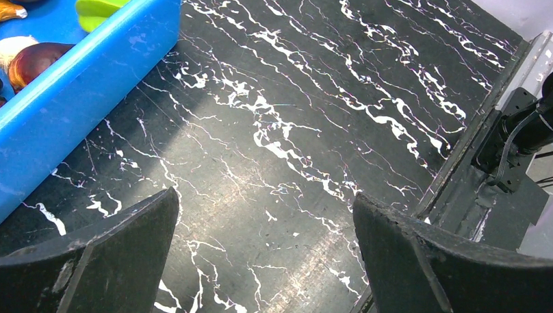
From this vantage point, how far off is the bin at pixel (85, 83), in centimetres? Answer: 25.7
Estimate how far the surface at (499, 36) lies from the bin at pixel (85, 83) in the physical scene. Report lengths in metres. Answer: 0.680
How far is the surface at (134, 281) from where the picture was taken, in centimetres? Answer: 10.1
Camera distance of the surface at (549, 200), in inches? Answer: 16.9
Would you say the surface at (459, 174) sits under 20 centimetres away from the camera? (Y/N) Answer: N
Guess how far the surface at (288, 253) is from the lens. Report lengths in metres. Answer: 0.324
